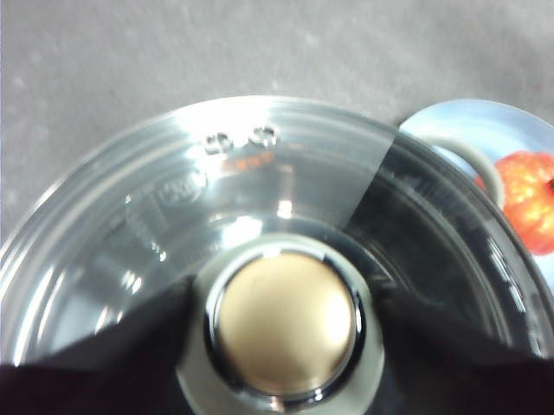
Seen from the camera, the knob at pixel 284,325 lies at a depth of 106 mm.
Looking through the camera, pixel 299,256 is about 117 mm away.
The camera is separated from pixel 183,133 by 202 mm.
